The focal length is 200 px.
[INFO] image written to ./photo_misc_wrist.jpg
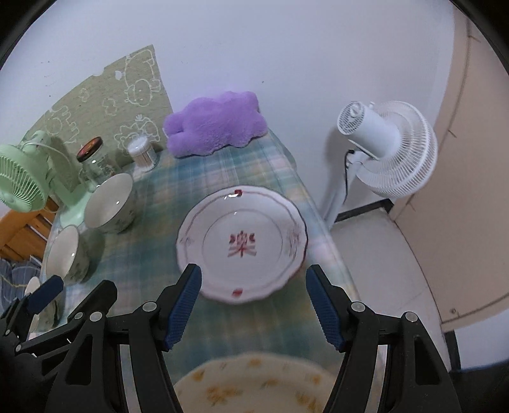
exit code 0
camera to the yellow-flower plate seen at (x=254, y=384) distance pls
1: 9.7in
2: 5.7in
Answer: 2
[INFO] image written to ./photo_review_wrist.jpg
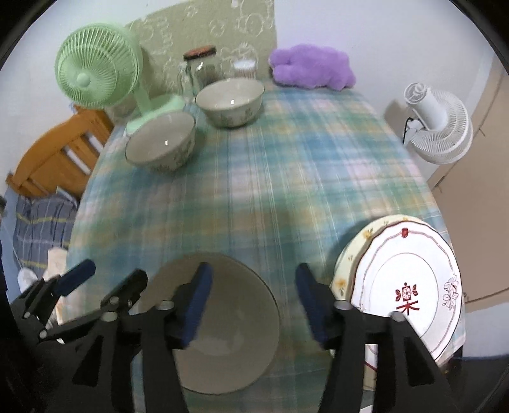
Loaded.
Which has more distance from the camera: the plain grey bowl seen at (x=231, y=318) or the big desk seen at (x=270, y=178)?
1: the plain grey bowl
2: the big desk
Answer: 2
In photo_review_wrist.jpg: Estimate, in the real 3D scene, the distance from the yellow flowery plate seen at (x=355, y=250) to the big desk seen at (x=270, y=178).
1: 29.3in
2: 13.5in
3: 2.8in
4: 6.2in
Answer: 4
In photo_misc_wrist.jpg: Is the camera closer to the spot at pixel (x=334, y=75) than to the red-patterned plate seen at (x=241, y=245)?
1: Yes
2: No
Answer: 2
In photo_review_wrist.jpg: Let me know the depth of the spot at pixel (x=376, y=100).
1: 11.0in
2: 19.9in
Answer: 2
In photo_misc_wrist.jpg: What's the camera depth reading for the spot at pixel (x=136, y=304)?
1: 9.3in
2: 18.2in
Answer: 1
